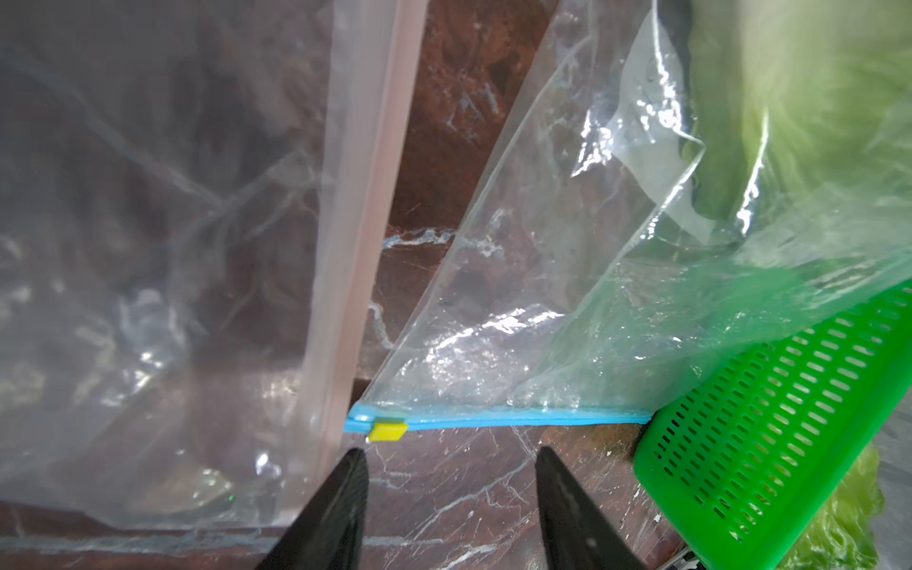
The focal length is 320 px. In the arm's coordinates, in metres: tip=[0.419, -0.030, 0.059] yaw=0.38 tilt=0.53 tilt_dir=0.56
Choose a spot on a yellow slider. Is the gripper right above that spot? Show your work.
Yellow slider: at (387, 431)
Where the gripper would land: (402, 382)
Error right in the image ~ -0.009 m
Error up in the image ~ -0.016 m
Image right, in the arm's axes = (cos(yaw), sin(yaw)) = (cos(0.38), sin(0.38)) = (0.929, 0.371)
Image up, in the arm's axes = (-sin(yaw), cos(yaw)) = (-0.371, 0.929)
Move = error right * image right + error up * image up = -0.009 * (0.929, 0.371) + (-0.016) * (-0.371, 0.929) = (-0.002, -0.018) m
Goal = tip + move = (0.419, -0.030) + (-0.002, -0.018) = (0.417, -0.048) m
Distance to move = sqrt((-0.002)**2 + (-0.018)**2) = 0.018 m
Lined up (within 0.02 m)? 0.018 < 0.02, so yes
